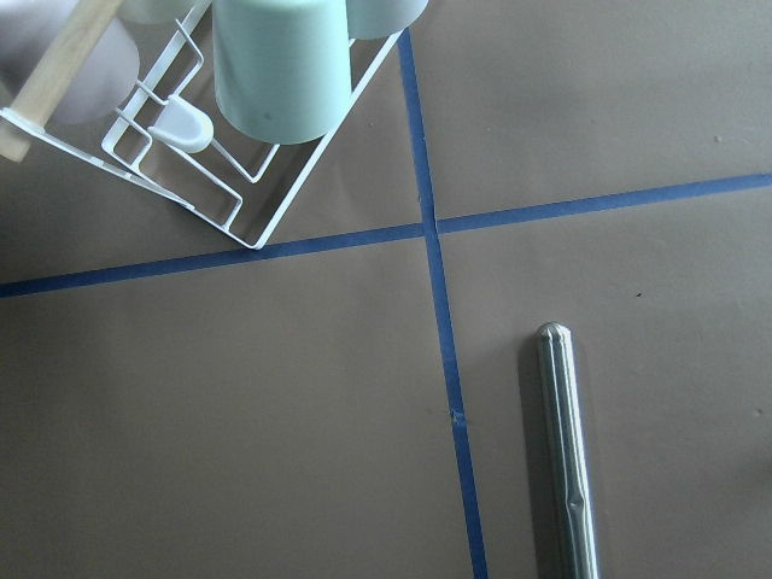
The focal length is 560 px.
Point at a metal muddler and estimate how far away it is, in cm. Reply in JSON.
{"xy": [569, 458], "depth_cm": 37.2}
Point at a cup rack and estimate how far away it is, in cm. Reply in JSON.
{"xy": [183, 126], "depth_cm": 24.0}
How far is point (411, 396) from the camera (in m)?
0.392
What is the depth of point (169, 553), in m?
0.394
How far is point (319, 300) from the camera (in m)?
0.395
